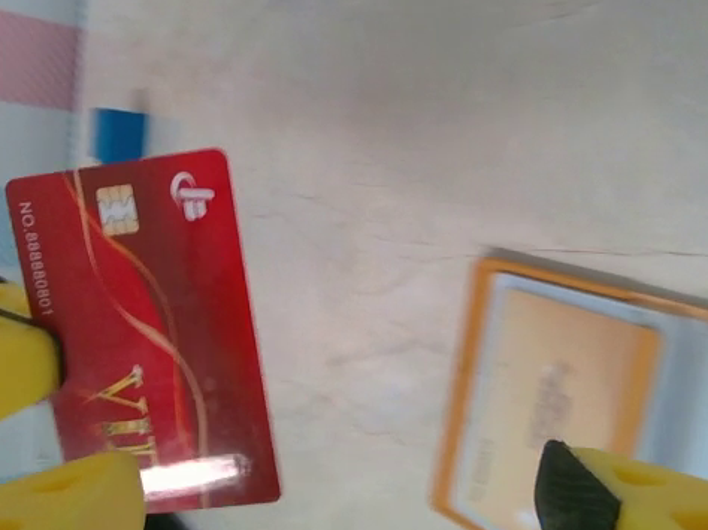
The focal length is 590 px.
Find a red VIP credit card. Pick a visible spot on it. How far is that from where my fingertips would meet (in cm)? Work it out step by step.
Where the fingertips would meet: at (342, 480), depth: about 9.3 cm
Red VIP credit card: at (129, 245), depth: about 13.4 cm
Ahead = object depth - fingertip depth = 13.4 - 9.3 = 4.1 cm
Right of the fingertips: about -4.8 cm
Down from the fingertips: about -3.8 cm
Straight-line distance = sqrt(ahead^2 + right^2 + down^2) = sqrt(4.1^2 + (-4.8)^2 + (-3.8)^2) = 7.4 cm
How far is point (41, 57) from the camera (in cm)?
60.4
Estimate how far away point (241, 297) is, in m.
0.13
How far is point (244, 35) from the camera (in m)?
0.35
